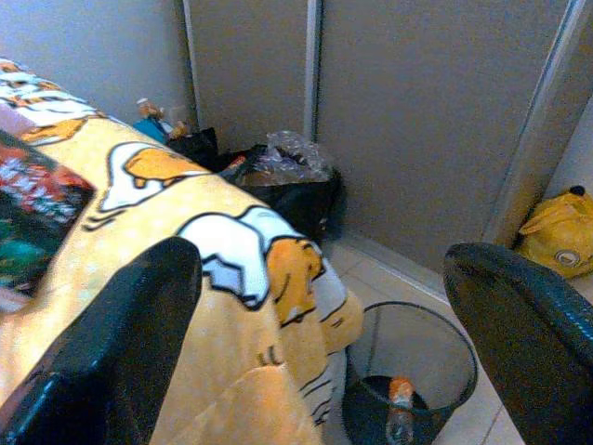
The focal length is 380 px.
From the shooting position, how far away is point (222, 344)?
0.394 meters

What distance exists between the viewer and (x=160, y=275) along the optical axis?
80 millimetres

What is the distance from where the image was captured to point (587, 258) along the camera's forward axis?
1.196 m

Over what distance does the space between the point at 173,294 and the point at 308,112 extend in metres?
1.265

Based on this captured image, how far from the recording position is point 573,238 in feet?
3.869

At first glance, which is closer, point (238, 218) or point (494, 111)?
point (238, 218)

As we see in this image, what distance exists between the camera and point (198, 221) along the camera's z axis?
1.387ft

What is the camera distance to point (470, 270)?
9.0 centimetres

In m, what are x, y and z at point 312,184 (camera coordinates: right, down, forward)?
(0.047, -0.116, 1.153)

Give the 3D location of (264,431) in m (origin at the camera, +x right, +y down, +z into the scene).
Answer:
(-0.039, 0.253, 0.459)

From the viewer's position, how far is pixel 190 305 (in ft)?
0.321

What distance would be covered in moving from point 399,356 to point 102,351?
0.944m

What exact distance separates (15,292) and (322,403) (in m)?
0.481

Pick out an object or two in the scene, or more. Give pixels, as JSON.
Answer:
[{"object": "round black wire wastebasket", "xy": [408, 373]}]

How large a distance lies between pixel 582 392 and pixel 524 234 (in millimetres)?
1395

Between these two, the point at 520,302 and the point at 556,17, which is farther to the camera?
the point at 556,17

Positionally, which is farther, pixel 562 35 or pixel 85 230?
pixel 562 35

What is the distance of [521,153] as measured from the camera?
88.8 centimetres
